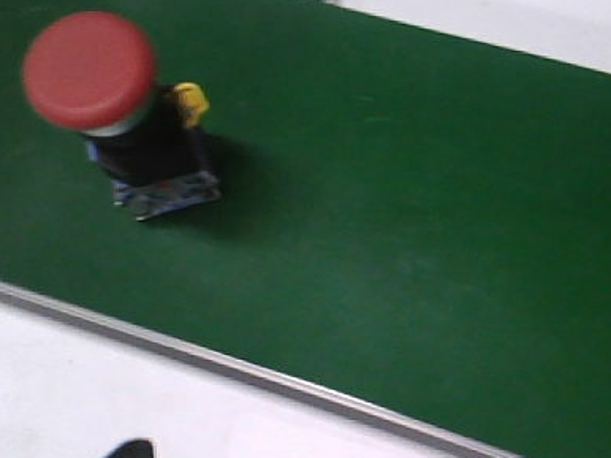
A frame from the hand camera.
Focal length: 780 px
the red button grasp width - 3.7 cm
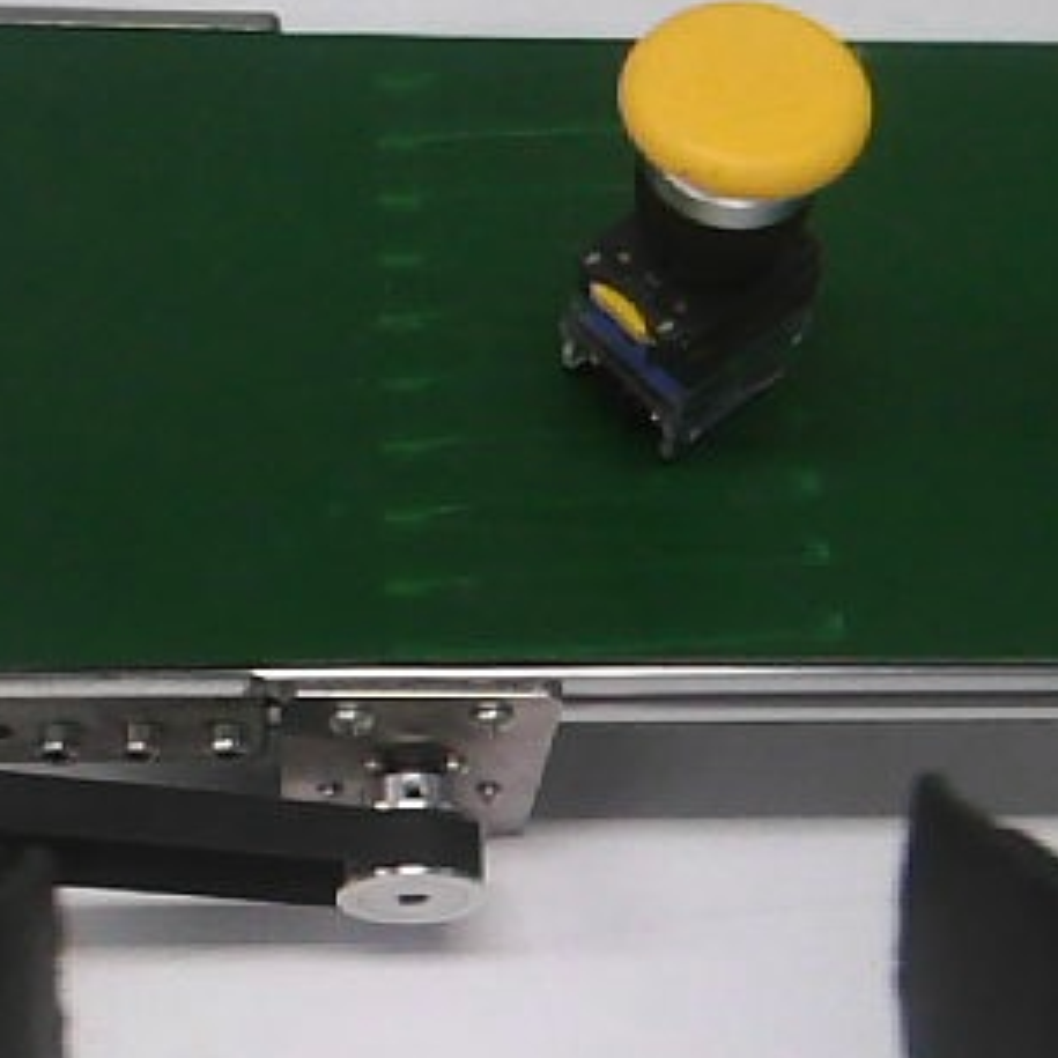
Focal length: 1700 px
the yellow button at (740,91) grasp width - 3.8 cm
